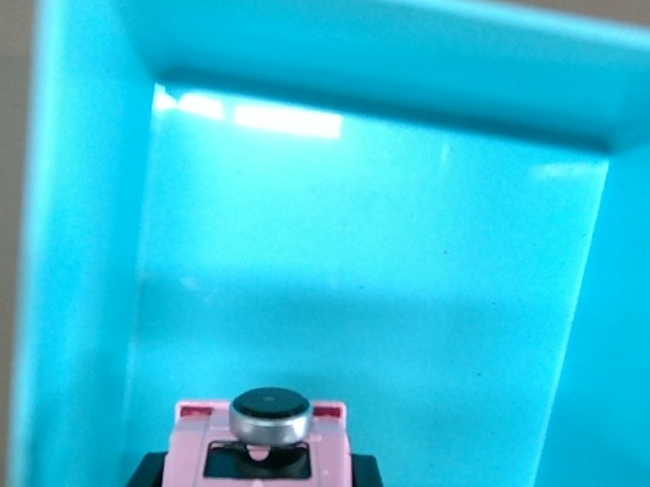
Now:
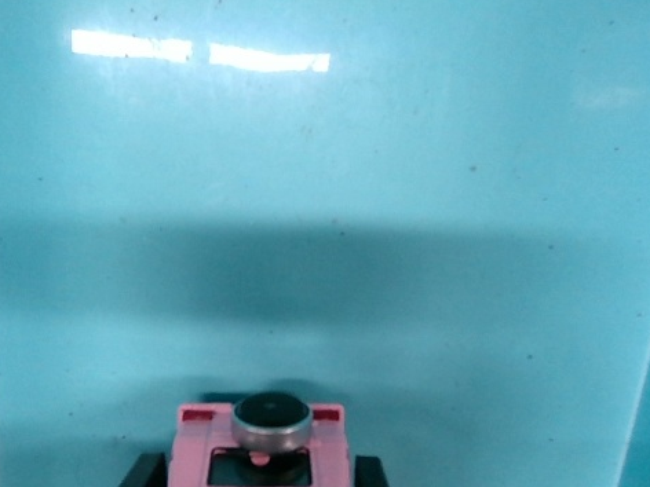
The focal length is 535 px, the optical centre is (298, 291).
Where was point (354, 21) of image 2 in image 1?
[376, 161]
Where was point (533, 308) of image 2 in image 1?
[481, 343]
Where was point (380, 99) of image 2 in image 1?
[389, 207]
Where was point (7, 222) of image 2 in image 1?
[154, 266]
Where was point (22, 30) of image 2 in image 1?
[179, 155]
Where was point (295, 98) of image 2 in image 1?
[338, 203]
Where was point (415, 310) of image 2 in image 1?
[404, 339]
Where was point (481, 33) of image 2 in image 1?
[452, 172]
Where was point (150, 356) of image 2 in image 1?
[233, 358]
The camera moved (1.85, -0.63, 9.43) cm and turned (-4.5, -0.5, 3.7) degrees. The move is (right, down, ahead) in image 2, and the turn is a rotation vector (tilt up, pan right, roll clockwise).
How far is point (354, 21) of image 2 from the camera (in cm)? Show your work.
In image 1: (376, 161)
Lens distortion: small
Corrected for the turn = (376, 161) rotated by (4.5, 0.5, -3.7) degrees = (372, 110)
Disparity in y = 110 - 21 = 89 px
Pixels from centre = 110 - 291 = -181 px
Depth = (focal length * move down - pixels from centre * move ahead) / disparity = (535 * (-0.63) - (-181) * 9.43) / 89 = (-337.05 - (-1706.83)) / 89 = 1369.78 / 89 = 15.4 cm
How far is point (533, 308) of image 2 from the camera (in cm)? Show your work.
In image 1: (481, 343)
Lens distortion: small
Corrected for the turn = (481, 343) rotated by (4.5, 0.5, -3.7) degrees = (487, 289)
Disparity in x = 487 - 533 = -46 px
Pixels from centre = 487 - 298 = 189 px
Depth = (focal length * move right - pixels from centre * move ahead) / disparity = (535 * 1.85 - 189 * 9.43) / (-46) = (989.75 - 1782.27) / (-46) = -792.52 / (-46) = 17.2 cm
